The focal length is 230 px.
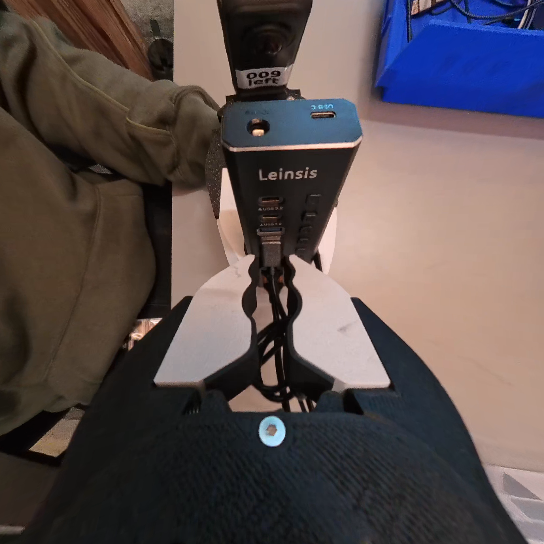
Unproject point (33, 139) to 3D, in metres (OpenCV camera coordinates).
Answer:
(-0.237, -0.131, 0.227)

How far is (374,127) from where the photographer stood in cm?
29.4

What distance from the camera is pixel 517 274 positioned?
0.281m

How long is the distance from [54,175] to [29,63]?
4.51 inches

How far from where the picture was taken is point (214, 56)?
1.004 ft

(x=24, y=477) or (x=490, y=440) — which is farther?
(x=24, y=477)

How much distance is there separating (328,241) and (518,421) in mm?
339

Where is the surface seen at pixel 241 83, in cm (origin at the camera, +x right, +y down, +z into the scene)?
(-2.2, -13.5, 16.4)

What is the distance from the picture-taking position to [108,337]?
292 mm

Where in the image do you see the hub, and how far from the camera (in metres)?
(289, 176), 0.089 metres

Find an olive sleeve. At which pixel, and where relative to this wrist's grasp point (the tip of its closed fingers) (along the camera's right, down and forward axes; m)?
[103, 123], offset (-0.186, -0.156, 0.107)

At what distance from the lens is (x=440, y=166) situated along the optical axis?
0.289 metres

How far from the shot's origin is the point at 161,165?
0.264 meters

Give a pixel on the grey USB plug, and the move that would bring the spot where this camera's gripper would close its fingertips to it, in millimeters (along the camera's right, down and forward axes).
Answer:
(271,250), offset (-1, -5, -11)

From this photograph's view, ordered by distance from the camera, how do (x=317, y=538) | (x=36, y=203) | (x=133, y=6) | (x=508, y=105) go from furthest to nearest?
(x=133, y=6), (x=508, y=105), (x=36, y=203), (x=317, y=538)

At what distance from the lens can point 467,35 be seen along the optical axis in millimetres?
196

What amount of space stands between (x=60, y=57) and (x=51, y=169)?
11.1 centimetres

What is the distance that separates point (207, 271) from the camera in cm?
29.9

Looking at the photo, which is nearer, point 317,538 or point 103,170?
point 317,538

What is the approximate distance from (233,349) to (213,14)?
0.445 meters

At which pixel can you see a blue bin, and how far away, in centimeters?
[459,59], 21.9 centimeters
